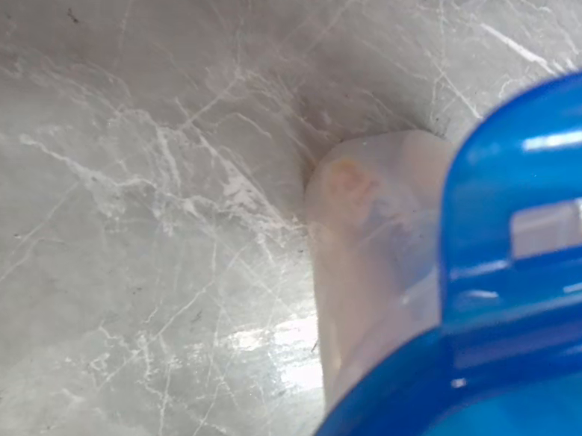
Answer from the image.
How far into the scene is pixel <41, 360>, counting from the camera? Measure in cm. The camera is 22.3 cm from pixel <41, 360>.
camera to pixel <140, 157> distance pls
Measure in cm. 20.4 cm from the camera.
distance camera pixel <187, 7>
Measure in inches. That's 7.6 in.
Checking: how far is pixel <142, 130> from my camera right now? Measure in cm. Depth: 20.2 cm.
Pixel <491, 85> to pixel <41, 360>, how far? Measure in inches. approx 7.9 in
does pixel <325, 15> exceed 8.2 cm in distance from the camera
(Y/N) Y
